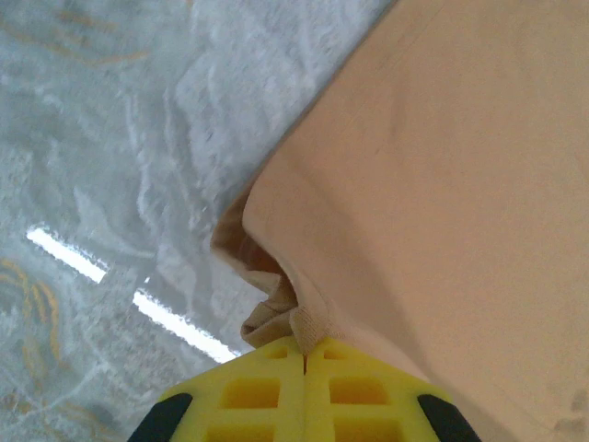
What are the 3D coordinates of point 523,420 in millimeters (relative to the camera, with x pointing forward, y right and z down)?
(236, 148, 131)

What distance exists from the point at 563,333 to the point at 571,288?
3.1 centimetres

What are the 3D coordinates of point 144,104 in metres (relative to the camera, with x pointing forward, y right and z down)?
(0.131, -0.057, -0.043)

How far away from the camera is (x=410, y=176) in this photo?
0.555 feet

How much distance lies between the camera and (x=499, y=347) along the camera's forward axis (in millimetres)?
214

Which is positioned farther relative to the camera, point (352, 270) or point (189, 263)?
point (352, 270)

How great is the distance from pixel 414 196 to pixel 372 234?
1.08 inches

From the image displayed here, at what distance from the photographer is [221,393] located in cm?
6.5

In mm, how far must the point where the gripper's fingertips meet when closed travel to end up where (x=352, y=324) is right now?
93

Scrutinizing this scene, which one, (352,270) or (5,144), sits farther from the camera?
(352,270)

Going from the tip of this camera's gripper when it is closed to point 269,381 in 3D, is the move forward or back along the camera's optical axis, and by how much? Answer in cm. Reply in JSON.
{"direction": "back", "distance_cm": 2.2}

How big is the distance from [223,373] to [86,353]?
0.11m

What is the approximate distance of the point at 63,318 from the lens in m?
0.14

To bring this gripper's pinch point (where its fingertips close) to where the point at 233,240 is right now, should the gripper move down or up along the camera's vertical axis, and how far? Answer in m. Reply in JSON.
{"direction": "up", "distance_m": 0.027}

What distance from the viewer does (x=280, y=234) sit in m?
0.16

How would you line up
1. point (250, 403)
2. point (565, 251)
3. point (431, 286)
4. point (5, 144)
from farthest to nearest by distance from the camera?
point (565, 251)
point (431, 286)
point (5, 144)
point (250, 403)

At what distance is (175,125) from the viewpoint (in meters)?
0.14

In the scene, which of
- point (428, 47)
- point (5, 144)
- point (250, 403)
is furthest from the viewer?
point (428, 47)

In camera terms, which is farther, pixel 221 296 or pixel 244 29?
pixel 221 296

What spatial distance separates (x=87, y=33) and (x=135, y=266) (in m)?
0.09

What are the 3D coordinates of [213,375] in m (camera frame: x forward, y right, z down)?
(0.070, -0.017, 0.030)

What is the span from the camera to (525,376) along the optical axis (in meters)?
0.23

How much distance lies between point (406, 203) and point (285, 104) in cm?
7.4

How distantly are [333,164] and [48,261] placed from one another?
4.71 inches

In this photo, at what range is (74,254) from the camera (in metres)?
0.14

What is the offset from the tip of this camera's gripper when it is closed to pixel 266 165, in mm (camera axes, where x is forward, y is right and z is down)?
(57, -15, -58)

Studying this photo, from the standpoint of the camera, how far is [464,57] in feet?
0.53
